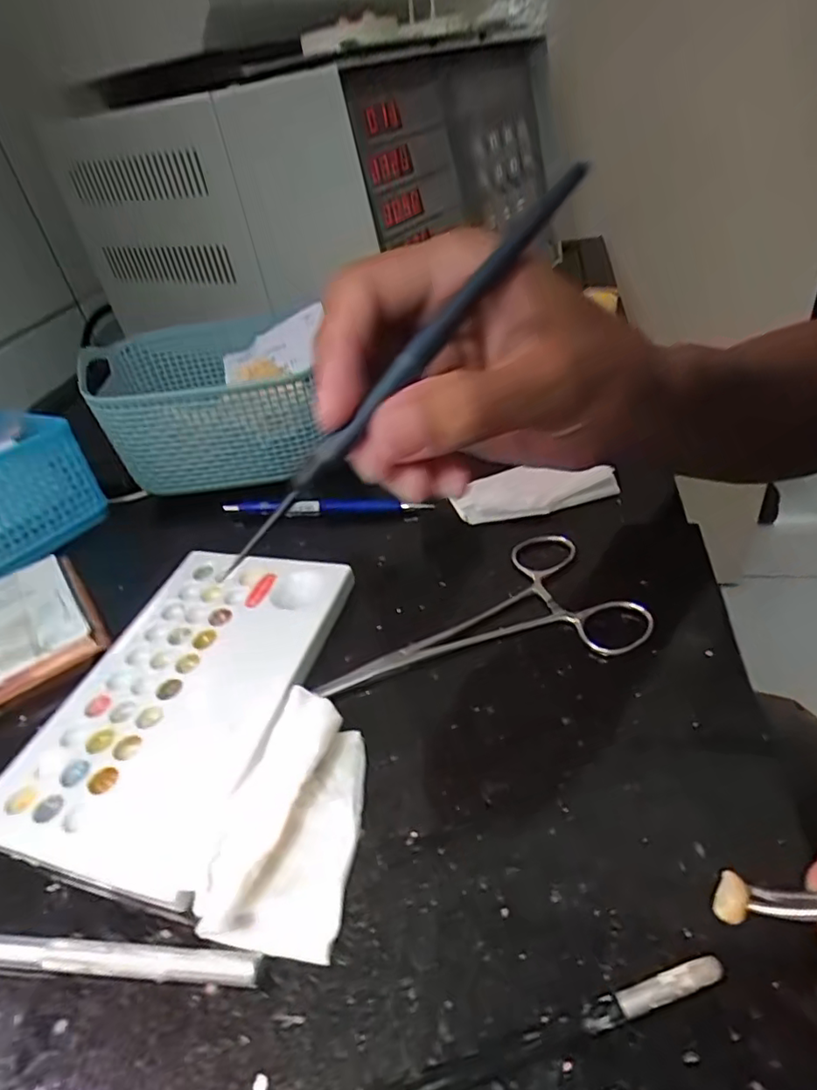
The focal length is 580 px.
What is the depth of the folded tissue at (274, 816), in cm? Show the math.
Opposite edges: (307, 690), (251, 952)
Real size across the view ~ 9.0 cm
Size in the image = sqrt((307 - 251)**2 + (952 - 690)**2) = 268 px
Distance from the camera = focal length * real size / size in the image = 580 * 9.0 / 268 = 19.5 cm
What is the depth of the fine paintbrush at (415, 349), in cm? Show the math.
Opposite edges: (587, 162), (220, 581)
Real size across the view ~ 15.6 cm
Size in the image = sqrt((587 - 220)**2 + (581 - 162)**2) = 557 px
Distance from the camera = focal length * real size / size in the image = 580 * 15.6 / 557 = 16.2 cm
